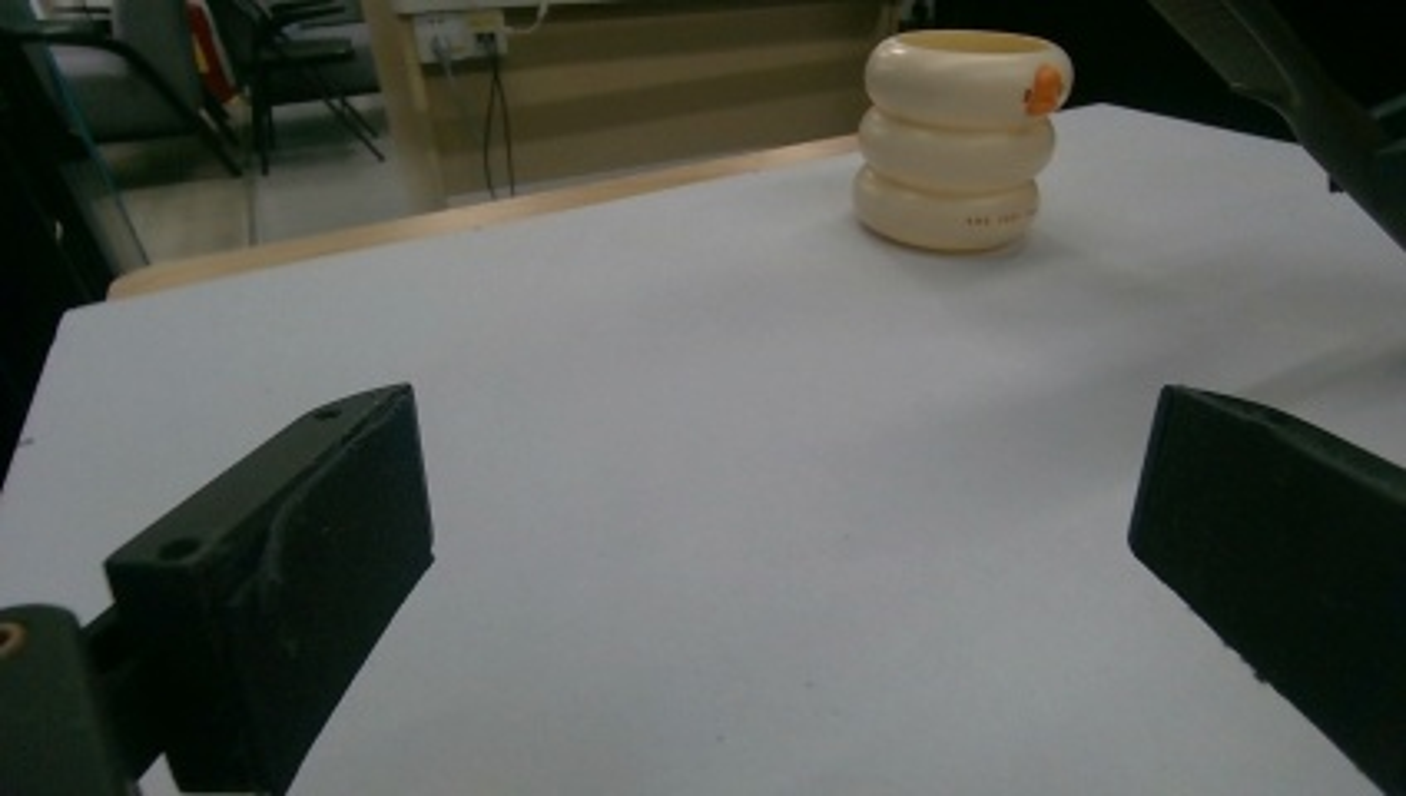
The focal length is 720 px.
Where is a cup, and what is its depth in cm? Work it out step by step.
Pixel: (969, 87)
Opposite edges: (859, 128), (1054, 150)
Size in the image = sqrt((1054 - 859)^2 + (150 - 128)^2) = 196 px
Real size ≈ 10.0 cm
Distance from the camera = focal length * real size / size in the image = 720 * 10.0 / 196 = 36.7 cm
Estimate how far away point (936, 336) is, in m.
0.32
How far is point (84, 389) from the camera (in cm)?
29.0
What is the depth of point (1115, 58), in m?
1.29
